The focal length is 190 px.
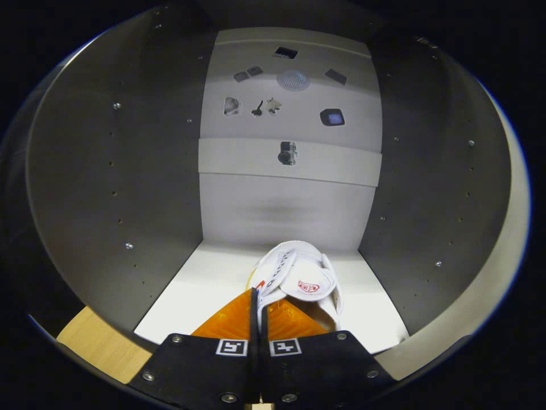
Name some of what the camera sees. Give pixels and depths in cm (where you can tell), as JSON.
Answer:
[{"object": "white shoe", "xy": [301, 279]}, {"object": "shoe cabinet", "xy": [118, 171], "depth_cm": 12.8}]

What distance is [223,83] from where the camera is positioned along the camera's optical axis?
0.888ft

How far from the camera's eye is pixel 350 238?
357mm

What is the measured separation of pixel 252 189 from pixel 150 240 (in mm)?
196

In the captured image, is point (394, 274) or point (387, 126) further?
point (387, 126)

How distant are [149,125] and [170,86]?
80 mm

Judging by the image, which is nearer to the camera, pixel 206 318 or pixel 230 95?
pixel 206 318

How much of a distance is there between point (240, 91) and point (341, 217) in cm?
33.0

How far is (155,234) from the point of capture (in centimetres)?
19.8

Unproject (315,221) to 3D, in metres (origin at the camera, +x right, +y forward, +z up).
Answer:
(0.080, 0.344, -0.034)

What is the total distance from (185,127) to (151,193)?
0.446 ft

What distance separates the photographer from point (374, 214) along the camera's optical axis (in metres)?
0.319

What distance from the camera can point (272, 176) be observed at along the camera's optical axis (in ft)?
1.046

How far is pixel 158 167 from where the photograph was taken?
19.7 centimetres

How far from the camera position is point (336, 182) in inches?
12.57

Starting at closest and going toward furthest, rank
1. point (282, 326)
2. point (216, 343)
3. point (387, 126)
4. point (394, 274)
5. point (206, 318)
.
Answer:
point (216, 343) < point (282, 326) < point (206, 318) < point (394, 274) < point (387, 126)

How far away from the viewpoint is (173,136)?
21.8 cm

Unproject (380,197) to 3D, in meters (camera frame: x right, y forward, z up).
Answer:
(0.197, 0.303, 0.018)
